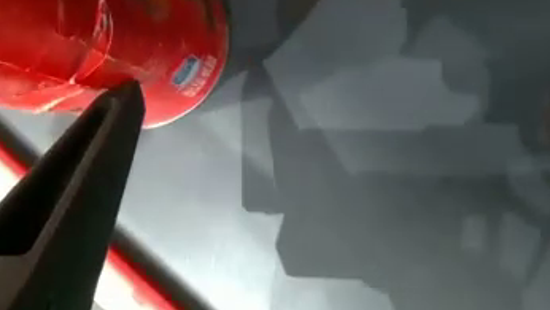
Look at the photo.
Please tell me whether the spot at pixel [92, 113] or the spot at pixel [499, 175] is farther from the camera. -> The spot at pixel [499, 175]
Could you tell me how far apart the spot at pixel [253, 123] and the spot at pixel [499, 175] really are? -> Around 0.099 m
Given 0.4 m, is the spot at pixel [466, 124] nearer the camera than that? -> Yes
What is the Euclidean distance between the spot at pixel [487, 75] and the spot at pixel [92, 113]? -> Around 0.154 m
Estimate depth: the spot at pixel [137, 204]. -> Around 0.214 m
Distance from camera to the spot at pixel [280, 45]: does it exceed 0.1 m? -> Yes
